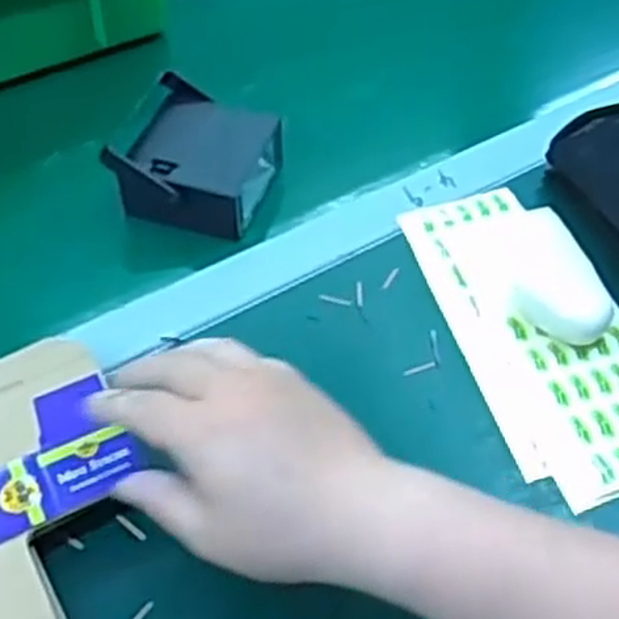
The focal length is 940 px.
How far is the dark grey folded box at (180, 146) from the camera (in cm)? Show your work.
Endpoints: (101, 149), (254, 216)
Actual span ≈ 11.0 cm
Apparent span = √((254 − 101)² + (216 − 149)²) = 167 px
Distance from the camera = focal length × actual span ÷ apparent span = 940 × 11.0 ÷ 167 = 61.9 cm
